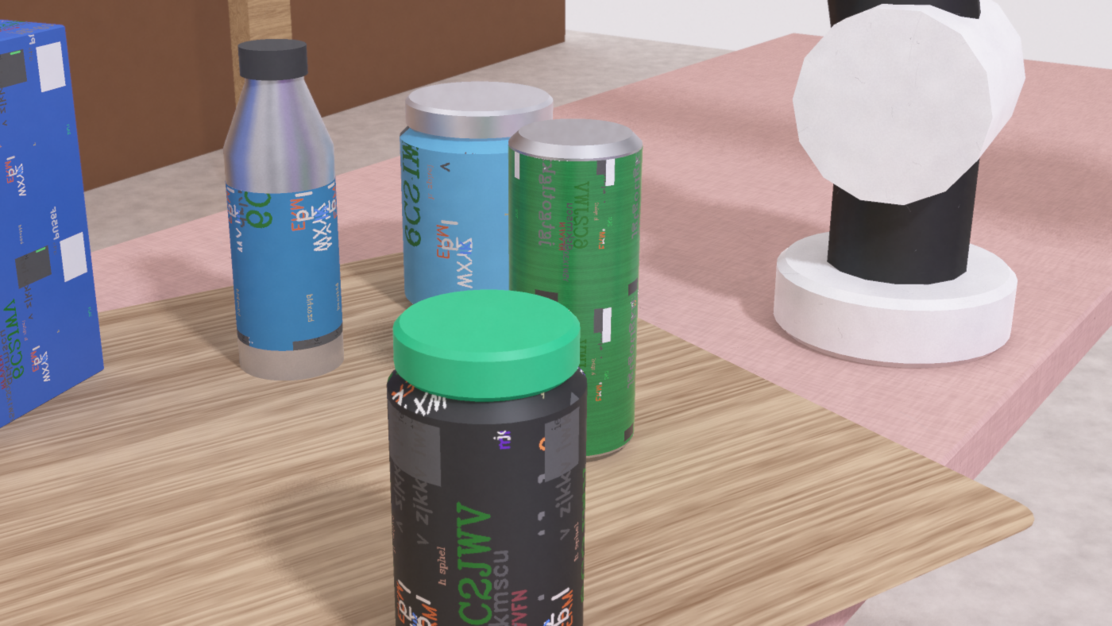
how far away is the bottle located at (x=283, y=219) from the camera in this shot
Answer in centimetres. 63.2 centimetres
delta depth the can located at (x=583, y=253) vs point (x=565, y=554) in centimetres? 12.1 centimetres
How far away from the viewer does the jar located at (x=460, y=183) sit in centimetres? 69.7 centimetres
